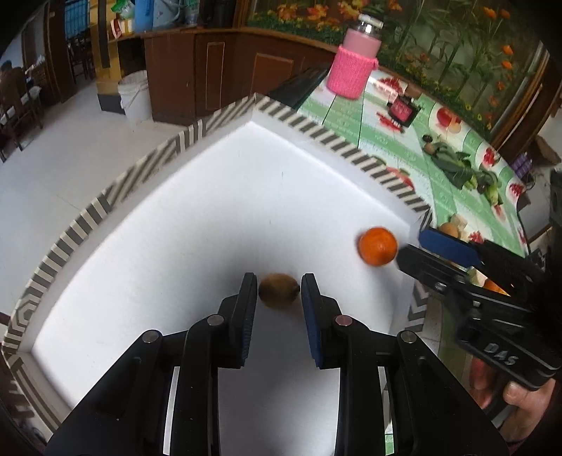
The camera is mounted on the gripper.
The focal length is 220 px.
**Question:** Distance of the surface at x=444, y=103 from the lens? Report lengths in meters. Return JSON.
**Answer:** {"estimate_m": 0.848}

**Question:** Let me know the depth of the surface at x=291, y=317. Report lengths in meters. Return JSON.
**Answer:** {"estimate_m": 0.136}

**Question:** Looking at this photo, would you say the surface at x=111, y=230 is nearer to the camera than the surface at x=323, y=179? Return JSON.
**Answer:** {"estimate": true}

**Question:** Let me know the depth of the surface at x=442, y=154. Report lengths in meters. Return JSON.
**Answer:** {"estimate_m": 0.316}

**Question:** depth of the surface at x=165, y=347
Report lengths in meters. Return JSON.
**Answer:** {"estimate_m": 0.066}

